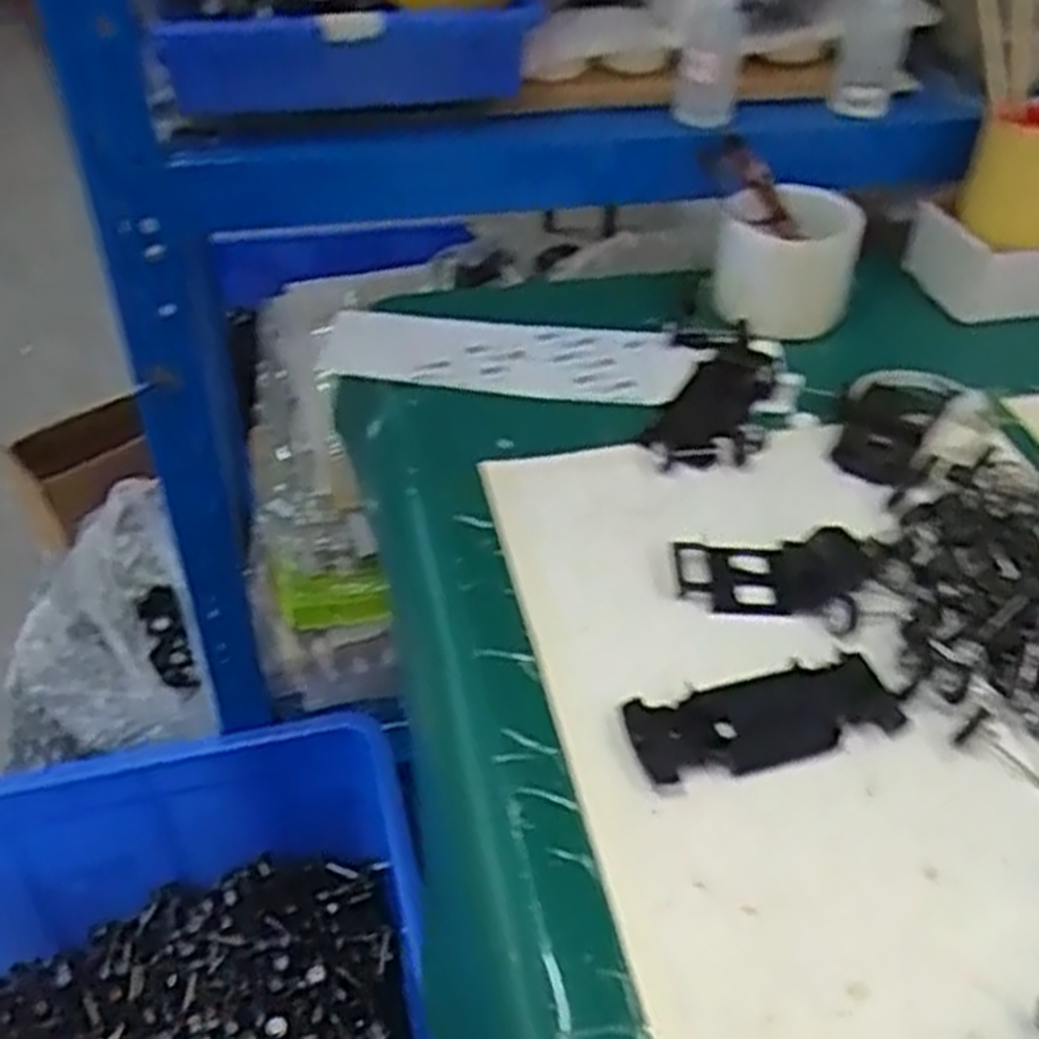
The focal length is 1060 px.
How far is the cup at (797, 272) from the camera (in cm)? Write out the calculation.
Edges: (788, 184), (788, 342)
True size ≈ 10.8 cm
Size in pixels = 342 - 184 = 158 px
Depth = focal length * true size / size in pixels = 1060 * 10.8 / 158 = 72.5 cm
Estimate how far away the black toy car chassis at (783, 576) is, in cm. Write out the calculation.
Edges: (677, 585), (871, 564)
True size ≈ 10.0 cm
Size in pixels = sqrt((871 - 677)^2 + (585 - 564)^2) = 195 px
Depth = focal length * true size / size in pixels = 1060 * 10.0 / 195 = 54.4 cm
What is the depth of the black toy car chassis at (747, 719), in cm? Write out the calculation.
Edges: (633, 748), (895, 693)
True size ≈ 12.0 cm
Size in pixels = sqrt((895 - 633)^2 + (748 - 693)^2) = 268 px
Depth = focal length * true size / size in pixels = 1060 * 12.0 / 268 = 47.5 cm
